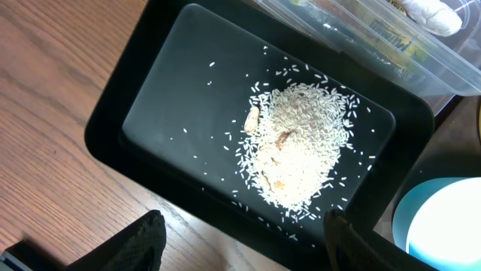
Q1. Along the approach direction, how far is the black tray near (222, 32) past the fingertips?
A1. 19.7 cm.

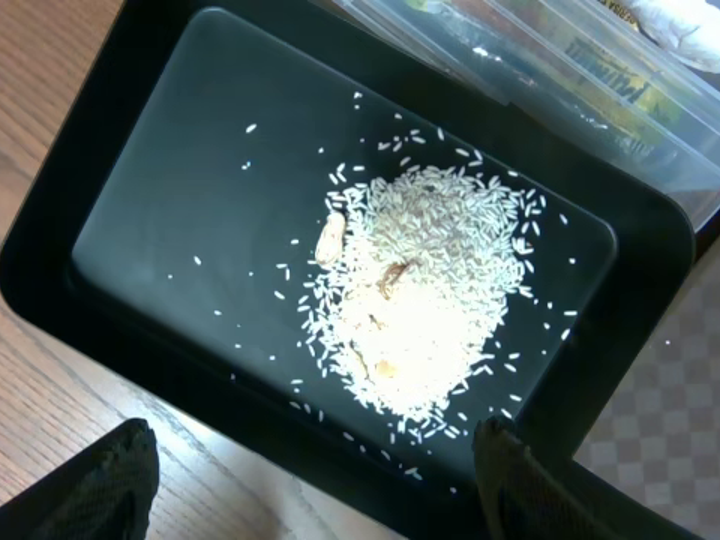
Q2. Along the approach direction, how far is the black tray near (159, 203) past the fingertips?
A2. 17.4 cm.

